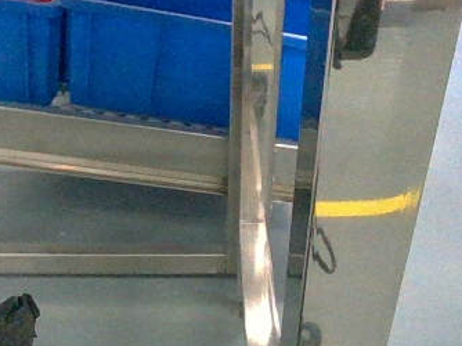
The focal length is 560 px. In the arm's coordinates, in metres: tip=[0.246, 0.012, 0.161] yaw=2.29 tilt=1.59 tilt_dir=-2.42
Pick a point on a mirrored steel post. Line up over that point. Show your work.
Mirrored steel post: pixel (361, 162)
Spot straight below the gripper: below the image
Offset right in the image ≈ 0.042 m
Offset up in the image ≈ 0.087 m
Image right, in the arm's axes = (cos(yaw), sin(yaw)) = (cos(2.29), sin(2.29)) = (-0.659, 0.752)
Image up, in the arm's axes = (-sin(yaw), cos(yaw)) = (-0.752, -0.659)
Move = offset right × image right + offset up × image up = 0.042 × (-0.659, 0.752) + 0.087 × (-0.752, -0.659) = (-0.093, -0.026) m
Goal = tip + move = (0.246, 0.012) + (-0.093, -0.026) = (0.153, -0.014) m
Distance to move = √((-0.093)² + (-0.026)²) = 0.097 m
Lined up before the move (within 0.02 m)? 0.097 ≥ 0.02, so no
